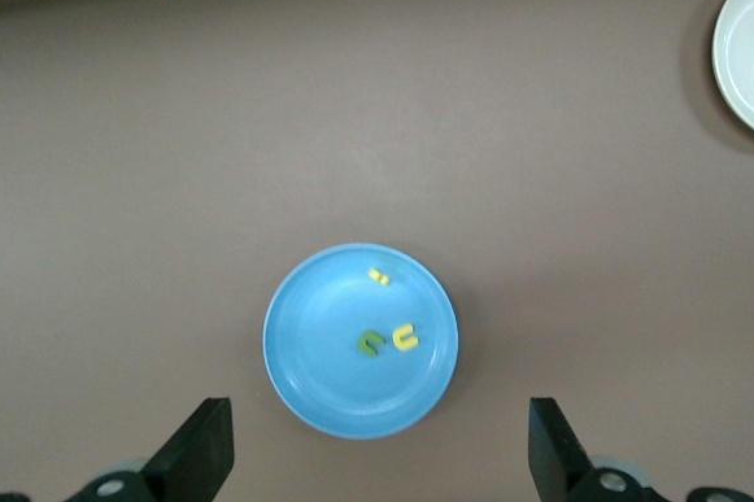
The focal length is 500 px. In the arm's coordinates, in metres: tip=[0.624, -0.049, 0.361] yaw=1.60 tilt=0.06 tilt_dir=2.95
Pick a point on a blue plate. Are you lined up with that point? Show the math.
Blue plate: at (348, 393)
Where the gripper would land: (400, 266)
Gap right in the image ≈ -0.058 m
Gap up in the image ≈ -0.133 m
Image right, in the arm's axes = (cos(yaw), sin(yaw)) = (cos(1.60), sin(1.60)) = (-0.029, 1.000)
Image up, in the arm's axes = (-sin(yaw), cos(yaw)) = (-1.000, -0.029)
Move = gap right · image right + gap up · image up = -0.058 · (-0.029, 1.000) + (-0.133) · (-1.000, -0.029) = (0.135, -0.054) m
Goal = tip + move = (0.624, -0.049) + (0.135, -0.054) = (0.759, -0.103) m
Distance to move = √(0.135² + (-0.054)²) = 0.145 m
Lined up (within 0.02 m)? 0.145 ≥ 0.02, so no
